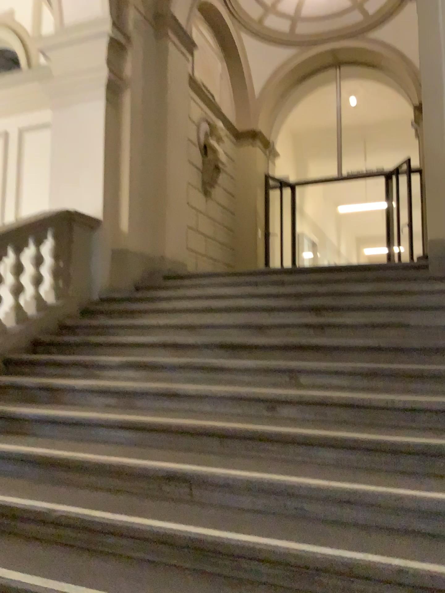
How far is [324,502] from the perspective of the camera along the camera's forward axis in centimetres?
205

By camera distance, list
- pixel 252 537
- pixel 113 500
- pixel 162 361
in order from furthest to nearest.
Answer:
pixel 162 361, pixel 113 500, pixel 252 537

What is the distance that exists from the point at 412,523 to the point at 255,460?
75 cm

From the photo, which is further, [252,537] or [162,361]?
[162,361]

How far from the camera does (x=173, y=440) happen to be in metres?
2.66

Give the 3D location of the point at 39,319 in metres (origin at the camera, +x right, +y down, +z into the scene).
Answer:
(-1.64, 0.22, 4.42)

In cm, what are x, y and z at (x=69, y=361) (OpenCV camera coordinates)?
(-114, 49, 368)

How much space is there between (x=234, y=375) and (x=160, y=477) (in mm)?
1001

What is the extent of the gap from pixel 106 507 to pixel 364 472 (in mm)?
1131

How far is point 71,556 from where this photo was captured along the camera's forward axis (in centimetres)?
200

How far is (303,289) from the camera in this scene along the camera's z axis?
4.34m

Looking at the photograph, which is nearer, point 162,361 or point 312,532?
point 312,532

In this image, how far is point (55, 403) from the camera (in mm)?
3160

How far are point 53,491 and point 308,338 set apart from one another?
6.37ft

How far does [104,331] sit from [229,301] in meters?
1.11

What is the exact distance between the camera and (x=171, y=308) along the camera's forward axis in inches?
179

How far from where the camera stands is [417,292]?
12.8ft

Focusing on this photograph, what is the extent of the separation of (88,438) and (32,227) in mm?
2364

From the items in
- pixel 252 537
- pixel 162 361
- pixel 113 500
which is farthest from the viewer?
pixel 162 361

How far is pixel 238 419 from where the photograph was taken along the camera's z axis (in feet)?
8.98

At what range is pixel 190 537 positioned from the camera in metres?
1.91

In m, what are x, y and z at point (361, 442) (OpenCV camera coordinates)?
(0.66, 0.71, 2.38)
